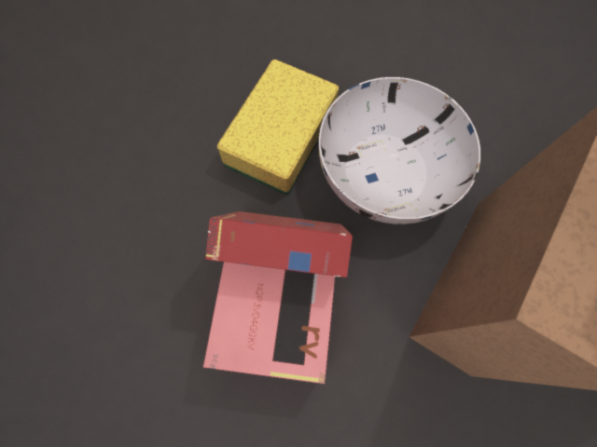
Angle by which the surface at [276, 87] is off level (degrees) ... 0
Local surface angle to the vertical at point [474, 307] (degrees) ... 0
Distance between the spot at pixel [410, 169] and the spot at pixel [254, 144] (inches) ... 5.2
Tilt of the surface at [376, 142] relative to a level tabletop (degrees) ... 0
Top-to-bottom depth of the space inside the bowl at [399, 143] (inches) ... 1.7
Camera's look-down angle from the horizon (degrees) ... 71
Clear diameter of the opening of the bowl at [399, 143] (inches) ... 4.6
